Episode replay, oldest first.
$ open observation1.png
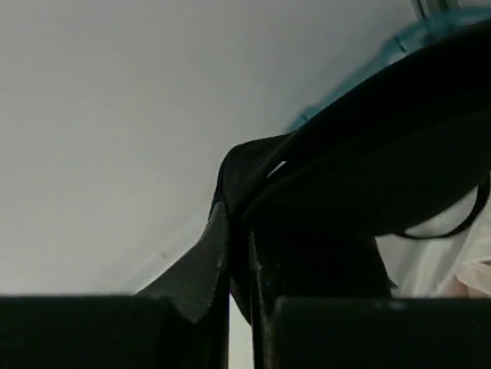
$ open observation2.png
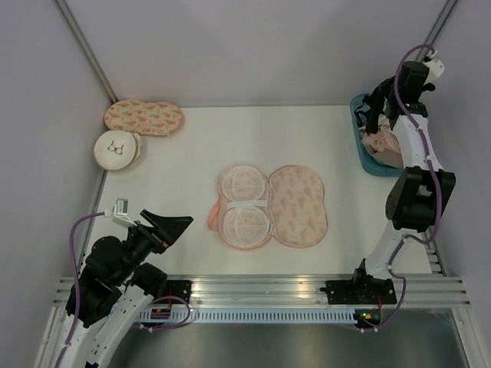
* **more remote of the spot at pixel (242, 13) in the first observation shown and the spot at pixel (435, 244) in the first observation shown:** the spot at pixel (242, 13) in the first observation shown
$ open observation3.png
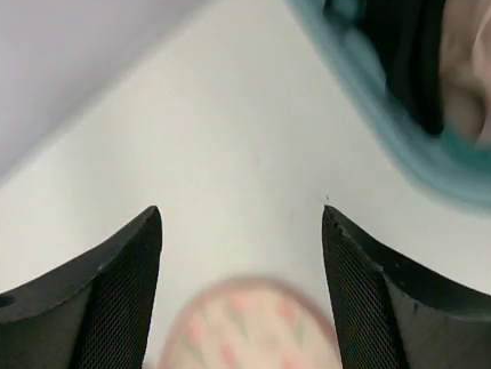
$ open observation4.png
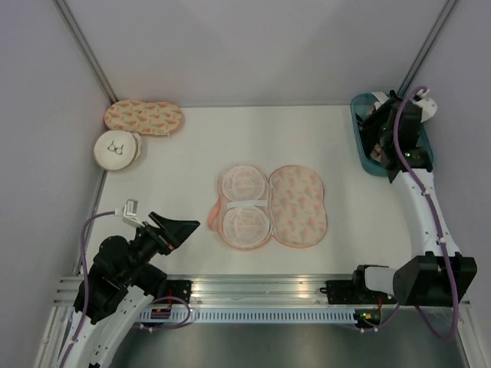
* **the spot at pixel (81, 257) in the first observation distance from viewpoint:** 443 mm
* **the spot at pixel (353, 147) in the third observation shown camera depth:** 425 mm
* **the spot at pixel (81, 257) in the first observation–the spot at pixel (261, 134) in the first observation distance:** 213 mm
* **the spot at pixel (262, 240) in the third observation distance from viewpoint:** 455 mm
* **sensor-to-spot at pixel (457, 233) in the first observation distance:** 266 mm
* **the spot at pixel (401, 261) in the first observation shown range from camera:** 292 mm
